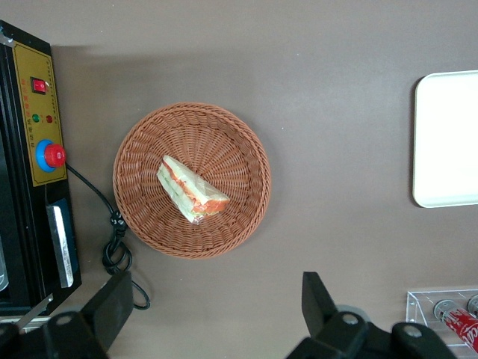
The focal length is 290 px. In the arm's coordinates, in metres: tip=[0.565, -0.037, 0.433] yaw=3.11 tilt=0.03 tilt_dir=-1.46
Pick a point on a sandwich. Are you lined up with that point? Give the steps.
Sandwich: at (191, 190)
Where the gripper would land: (234, 182)
Error right in the picture: about -0.070 m
Error up in the picture: about -0.001 m
Picture right, in the arm's axes = (cos(yaw), sin(yaw)) = (cos(3.11), sin(3.11)) = (-1.000, 0.032)
Picture up, in the arm's axes = (-sin(yaw), cos(yaw)) = (-0.032, -1.000)
Move = error right * picture right + error up * picture up = -0.070 * (-1.000, 0.032) + (-0.001) * (-0.032, -1.000) = (0.070, -0.001) m
New position = tip + move = (0.565, -0.037) + (0.070, -0.001) = (0.635, -0.038) m
Length of the move = sqrt(0.070^2 + (-0.001)^2) = 0.070 m
Lined up (within 0.02 m)? 0.070 >= 0.02, so no
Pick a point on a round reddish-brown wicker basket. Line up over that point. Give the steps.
Round reddish-brown wicker basket: at (143, 217)
Where the gripper would land: (234, 182)
Error right in the picture: about -0.180 m
Error up in the picture: about -0.065 m
Picture right, in the arm's axes = (cos(yaw), sin(yaw)) = (cos(3.11), sin(3.11)) = (-1.000, 0.032)
Picture up, in the arm's axes = (-sin(yaw), cos(yaw)) = (-0.032, -1.000)
Move = error right * picture right + error up * picture up = -0.180 * (-1.000, 0.032) + (-0.065) * (-0.032, -1.000) = (0.182, 0.059) m
New position = tip + move = (0.565, -0.037) + (0.182, 0.059) = (0.747, 0.022) m
Length of the move = sqrt(0.182^2 + 0.059^2) = 0.191 m
Lined up before moving (within 0.02 m)? 0.191 >= 0.02, so no
